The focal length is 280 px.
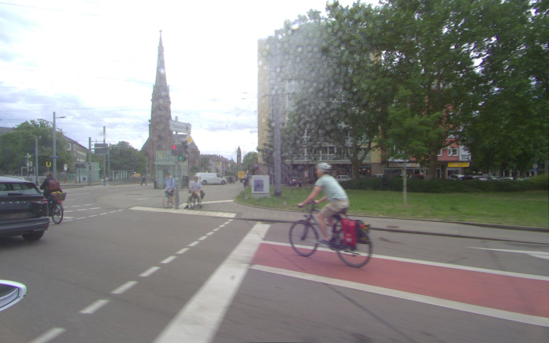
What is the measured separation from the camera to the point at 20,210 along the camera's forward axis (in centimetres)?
585

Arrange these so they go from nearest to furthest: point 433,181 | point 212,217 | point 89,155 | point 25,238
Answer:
point 25,238, point 212,217, point 433,181, point 89,155

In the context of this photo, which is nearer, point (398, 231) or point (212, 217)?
point (398, 231)

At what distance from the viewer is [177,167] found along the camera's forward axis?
3276 cm

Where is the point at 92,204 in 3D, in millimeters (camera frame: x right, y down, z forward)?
(-10675, 1558, 16418)

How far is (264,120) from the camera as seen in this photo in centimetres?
4569

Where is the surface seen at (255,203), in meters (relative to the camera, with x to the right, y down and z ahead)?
(-1.05, 1.39, 15.04)

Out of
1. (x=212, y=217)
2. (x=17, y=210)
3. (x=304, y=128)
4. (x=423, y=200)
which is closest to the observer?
(x=17, y=210)

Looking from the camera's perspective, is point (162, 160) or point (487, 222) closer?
point (487, 222)

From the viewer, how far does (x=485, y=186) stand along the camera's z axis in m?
24.8

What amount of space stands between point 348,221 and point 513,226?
7.27 m

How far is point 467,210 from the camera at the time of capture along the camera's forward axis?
13433 mm

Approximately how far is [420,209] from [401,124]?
3.91 metres

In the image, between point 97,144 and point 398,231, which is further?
point 97,144

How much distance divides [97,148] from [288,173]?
2922 cm

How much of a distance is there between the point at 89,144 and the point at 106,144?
7.27ft

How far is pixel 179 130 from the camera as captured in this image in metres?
14.1

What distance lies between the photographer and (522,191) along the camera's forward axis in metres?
24.5

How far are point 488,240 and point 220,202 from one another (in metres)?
12.5

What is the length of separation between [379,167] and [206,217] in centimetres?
3971

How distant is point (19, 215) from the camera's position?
6.07m

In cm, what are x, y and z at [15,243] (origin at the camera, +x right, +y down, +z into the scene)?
(-618, 152, 668)

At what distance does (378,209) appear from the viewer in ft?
40.3
